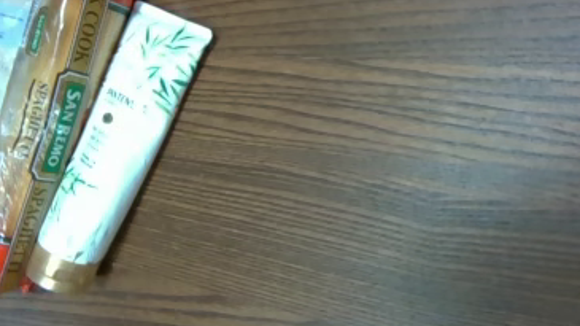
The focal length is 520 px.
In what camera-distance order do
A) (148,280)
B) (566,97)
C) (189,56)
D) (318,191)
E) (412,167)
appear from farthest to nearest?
(148,280) → (189,56) → (318,191) → (412,167) → (566,97)

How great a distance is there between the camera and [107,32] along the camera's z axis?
35.8 cm

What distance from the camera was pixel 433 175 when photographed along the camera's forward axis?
300mm

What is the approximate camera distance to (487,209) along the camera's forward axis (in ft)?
0.943

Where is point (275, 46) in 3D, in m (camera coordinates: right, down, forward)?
(-0.010, -0.075, 0.341)

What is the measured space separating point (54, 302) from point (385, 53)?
1.078 ft

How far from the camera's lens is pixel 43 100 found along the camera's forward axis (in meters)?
0.346

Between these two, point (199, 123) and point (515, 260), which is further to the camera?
point (199, 123)

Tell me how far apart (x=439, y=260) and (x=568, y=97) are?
0.359ft

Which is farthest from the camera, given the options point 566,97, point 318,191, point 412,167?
point 318,191

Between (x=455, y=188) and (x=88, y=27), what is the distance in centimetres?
25.7

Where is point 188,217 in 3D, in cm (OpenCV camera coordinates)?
(-7.3, 3.9, 36.6)

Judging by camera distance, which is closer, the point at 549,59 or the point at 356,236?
the point at 549,59

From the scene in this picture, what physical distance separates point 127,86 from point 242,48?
83 millimetres

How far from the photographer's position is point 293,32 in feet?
1.103

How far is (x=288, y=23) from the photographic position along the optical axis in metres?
0.337

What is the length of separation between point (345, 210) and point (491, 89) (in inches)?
4.25

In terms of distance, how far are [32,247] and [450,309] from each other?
292 millimetres

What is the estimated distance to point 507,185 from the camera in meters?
0.284

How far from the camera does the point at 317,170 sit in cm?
32.8

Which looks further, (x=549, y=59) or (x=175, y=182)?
(x=175, y=182)

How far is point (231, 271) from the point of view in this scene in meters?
0.351

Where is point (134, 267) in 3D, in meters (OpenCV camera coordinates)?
(-0.119, 0.080, 0.385)
